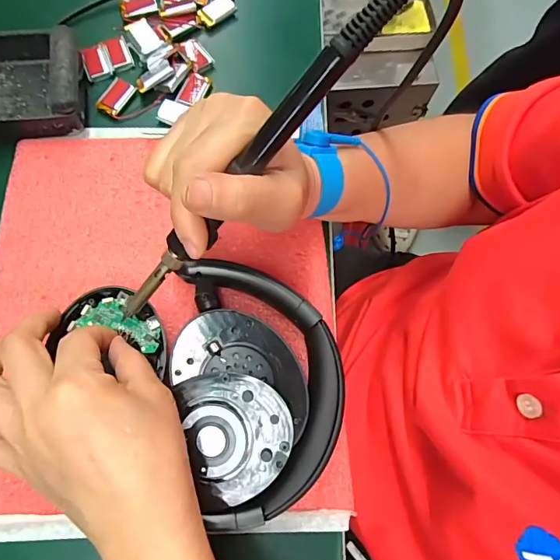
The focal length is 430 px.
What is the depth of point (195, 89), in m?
0.347
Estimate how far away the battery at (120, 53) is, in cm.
36.1
